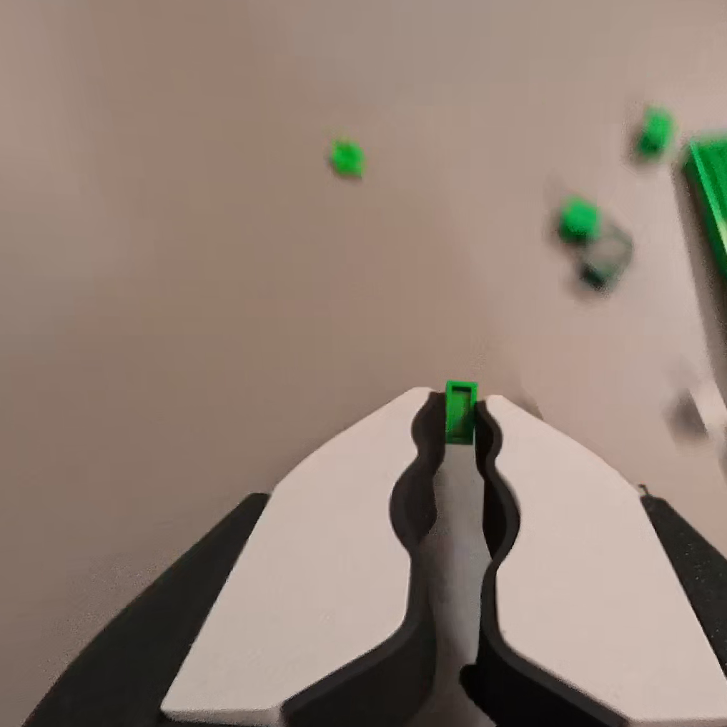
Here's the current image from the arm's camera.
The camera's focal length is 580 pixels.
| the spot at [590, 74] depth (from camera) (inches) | 7.4 |
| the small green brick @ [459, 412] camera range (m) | 0.141 |
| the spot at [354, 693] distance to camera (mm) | 62 |
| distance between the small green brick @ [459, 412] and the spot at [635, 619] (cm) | 8.0 |
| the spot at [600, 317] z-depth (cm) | 16.5 |
